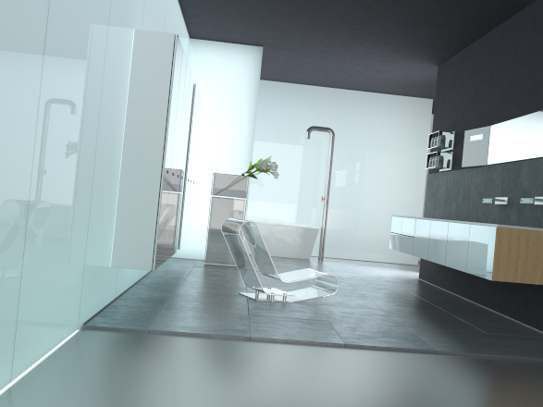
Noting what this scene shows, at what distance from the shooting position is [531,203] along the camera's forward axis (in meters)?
8.49

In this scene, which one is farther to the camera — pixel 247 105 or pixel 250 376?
pixel 247 105

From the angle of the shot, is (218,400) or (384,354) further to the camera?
(384,354)

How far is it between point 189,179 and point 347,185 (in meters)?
7.22

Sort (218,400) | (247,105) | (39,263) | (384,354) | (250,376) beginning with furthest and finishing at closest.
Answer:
(247,105) > (384,354) > (250,376) > (39,263) > (218,400)

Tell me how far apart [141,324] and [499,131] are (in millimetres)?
5657

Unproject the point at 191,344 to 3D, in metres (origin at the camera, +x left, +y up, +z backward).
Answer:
(0.59, -1.05, -6.19)

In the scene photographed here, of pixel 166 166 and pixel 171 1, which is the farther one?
pixel 171 1

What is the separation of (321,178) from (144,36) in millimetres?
10704

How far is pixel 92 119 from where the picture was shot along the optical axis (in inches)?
240

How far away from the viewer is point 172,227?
938 centimetres

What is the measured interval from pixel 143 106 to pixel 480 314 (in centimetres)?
462

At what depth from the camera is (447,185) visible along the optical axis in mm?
12869

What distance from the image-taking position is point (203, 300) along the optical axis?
8757 mm

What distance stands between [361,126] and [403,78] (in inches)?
94.7

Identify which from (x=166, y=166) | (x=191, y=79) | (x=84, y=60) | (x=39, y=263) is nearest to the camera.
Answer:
(x=39, y=263)

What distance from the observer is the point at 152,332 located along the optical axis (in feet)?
21.6

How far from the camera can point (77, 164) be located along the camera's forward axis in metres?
5.73

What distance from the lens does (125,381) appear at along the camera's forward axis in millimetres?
4827

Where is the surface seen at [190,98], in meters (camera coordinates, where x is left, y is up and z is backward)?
(0.99, 1.29, -10.16)

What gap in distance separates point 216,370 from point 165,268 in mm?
6839

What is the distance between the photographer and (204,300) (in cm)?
876

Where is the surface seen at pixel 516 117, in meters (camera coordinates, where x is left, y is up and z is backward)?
(-3.01, 1.06, -9.84)
